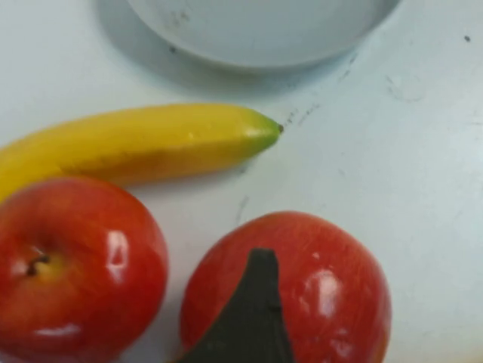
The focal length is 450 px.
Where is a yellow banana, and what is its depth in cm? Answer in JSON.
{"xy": [144, 144], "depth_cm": 22.1}
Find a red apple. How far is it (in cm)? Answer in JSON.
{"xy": [302, 291], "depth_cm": 14.6}
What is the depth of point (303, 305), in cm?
14.4
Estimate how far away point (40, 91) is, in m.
0.280
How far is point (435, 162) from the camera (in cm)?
25.0
